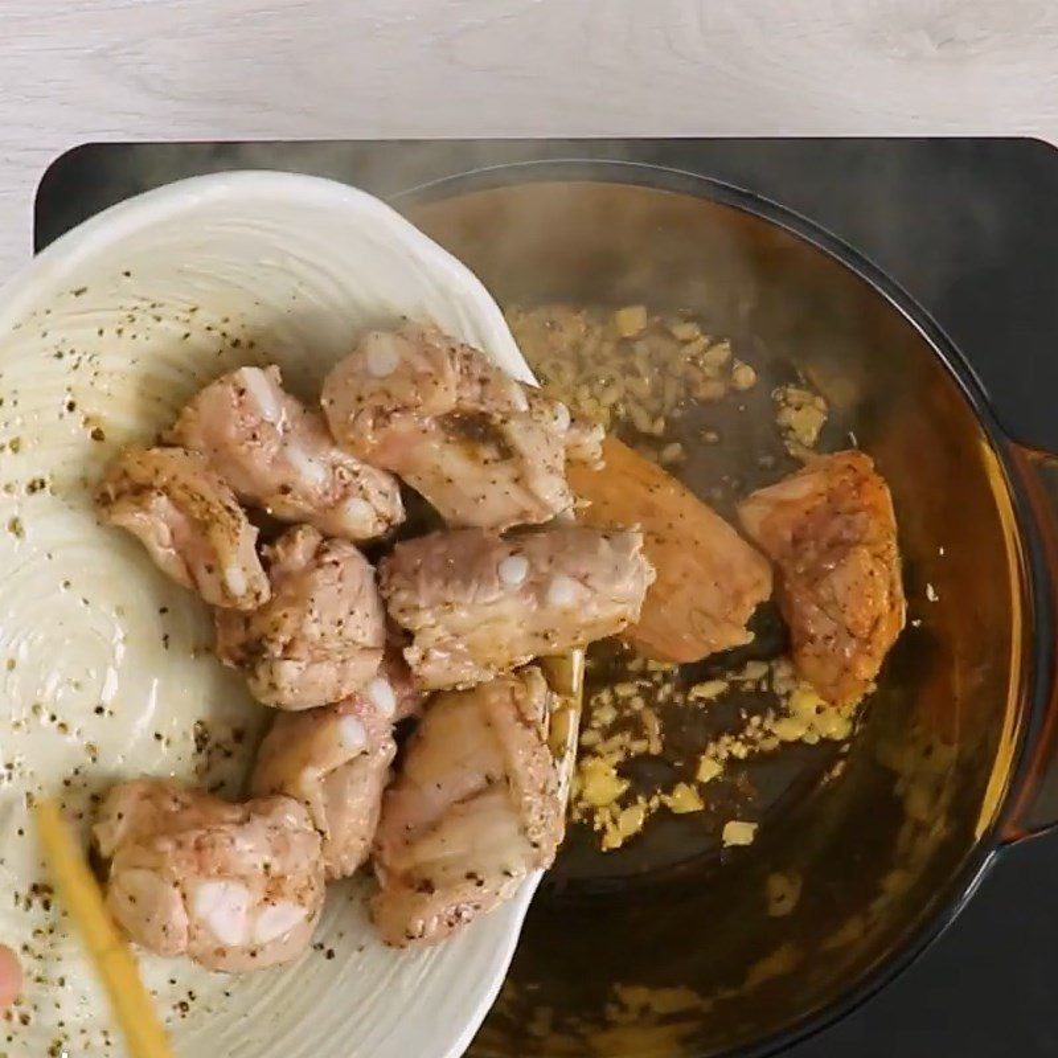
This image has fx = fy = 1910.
Input: how far the browned meat chunk @ (468, 811) from the piece of cooked meat @ (456, 427)
Measure in millimeters. Leave out the unit.
Output: 71
Input: Now find how far the spot at pixel (550, 720) is from the spot at pixel (562, 277). Measure in millimeters. Leave out the unit.
Output: 114
Input: Can you tell how far the browned meat chunk @ (468, 811) is from the camera, in millimeters? Leave out the unit.
Output: 352
Input: What distance is the piece of cooked meat @ (456, 427) from the camera at, in millimeters? Leave out the unit.
Output: 349
Input: From the viewpoint of this shot, is the spot at pixel (550, 720) under 200 millimetres away? (yes/no)
Output: no
Input: depth of the spot at pixel (562, 277)
Measure in millimeters. Leave out the unit.
Output: 429
Input: i need the depth for the spot at pixel (287, 507)
Measure in millimeters. Leave out the unit.
Output: 351
